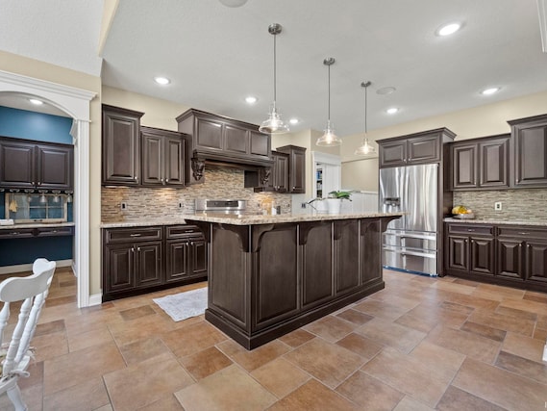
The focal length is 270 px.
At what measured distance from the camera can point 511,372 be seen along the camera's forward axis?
1985 millimetres

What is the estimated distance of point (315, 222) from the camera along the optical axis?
9.06ft

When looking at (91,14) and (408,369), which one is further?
(91,14)

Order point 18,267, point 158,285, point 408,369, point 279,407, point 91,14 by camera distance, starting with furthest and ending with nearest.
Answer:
point 18,267 > point 158,285 > point 91,14 > point 408,369 > point 279,407

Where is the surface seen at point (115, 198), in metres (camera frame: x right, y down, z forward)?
(-2.34, -0.10, 3.87)

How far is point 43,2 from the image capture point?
246cm

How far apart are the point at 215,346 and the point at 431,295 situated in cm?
288

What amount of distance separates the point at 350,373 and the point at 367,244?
6.42ft

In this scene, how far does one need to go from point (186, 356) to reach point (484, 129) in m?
5.69

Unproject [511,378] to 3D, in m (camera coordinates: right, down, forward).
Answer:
(1.62, 1.18, 1.92)

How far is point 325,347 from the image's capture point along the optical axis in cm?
227

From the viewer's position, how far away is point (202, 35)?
8.83ft

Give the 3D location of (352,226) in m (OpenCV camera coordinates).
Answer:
(0.95, 0.26, 3.32)

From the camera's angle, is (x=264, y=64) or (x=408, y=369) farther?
(x=264, y=64)

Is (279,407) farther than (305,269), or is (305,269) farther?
(305,269)

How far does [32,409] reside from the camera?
58.4 inches

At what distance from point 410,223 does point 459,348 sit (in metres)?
2.89

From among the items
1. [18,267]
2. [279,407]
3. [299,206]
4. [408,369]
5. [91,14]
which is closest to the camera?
[279,407]

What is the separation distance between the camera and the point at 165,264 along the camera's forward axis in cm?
365

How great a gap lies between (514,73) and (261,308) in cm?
435

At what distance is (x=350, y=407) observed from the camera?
1.61 meters

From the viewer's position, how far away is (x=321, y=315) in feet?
9.38

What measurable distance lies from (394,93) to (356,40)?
5.68ft
